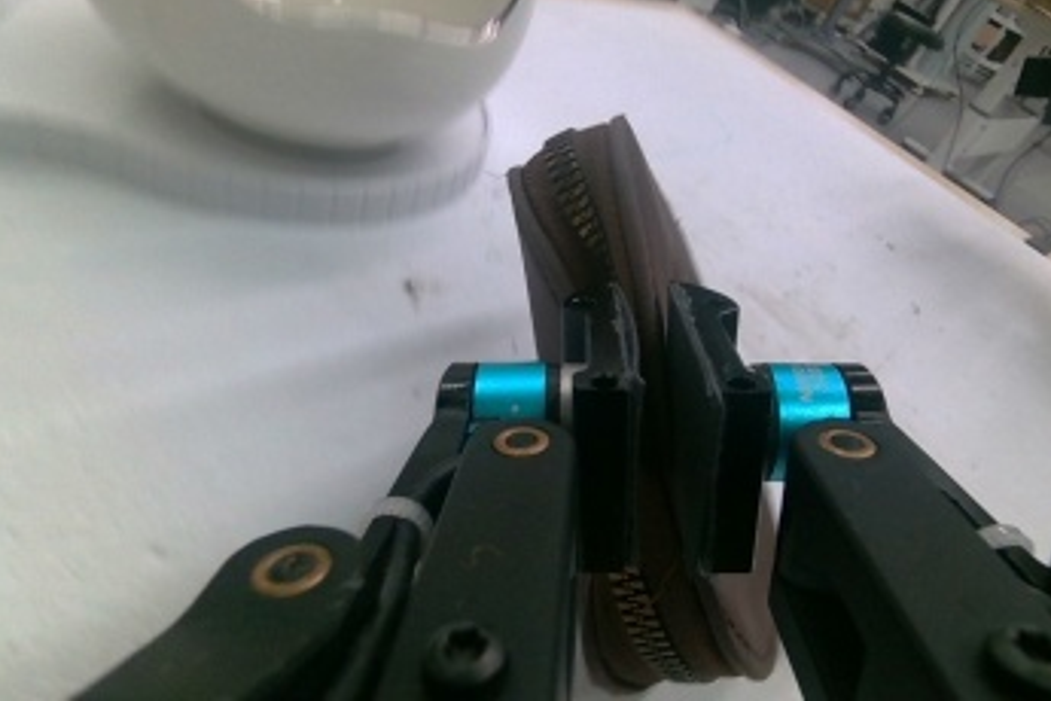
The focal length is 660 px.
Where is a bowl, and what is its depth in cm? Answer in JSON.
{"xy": [339, 59], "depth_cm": 17.6}
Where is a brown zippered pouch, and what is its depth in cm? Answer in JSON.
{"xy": [677, 623], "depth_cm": 10.5}
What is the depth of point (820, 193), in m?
0.418
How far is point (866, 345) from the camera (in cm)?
29.7
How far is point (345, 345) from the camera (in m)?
0.185
